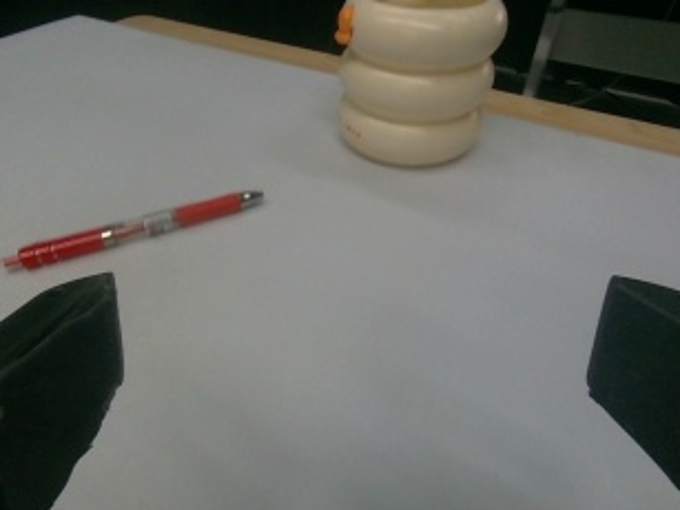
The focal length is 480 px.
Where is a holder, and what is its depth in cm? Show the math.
Position in the image: (419, 78)
Opposite edges: (342, 83), (492, 83)
Apparent span = 492 − 342 = 150 px
True span ≈ 9.5 cm
Distance = focal length × true span / apparent span = 480 × 9.5 / 150 = 30.4 cm
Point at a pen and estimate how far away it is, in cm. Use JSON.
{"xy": [134, 229], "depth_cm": 27.3}
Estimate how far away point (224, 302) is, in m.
0.242
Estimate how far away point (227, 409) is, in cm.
19.8
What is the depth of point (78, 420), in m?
0.072
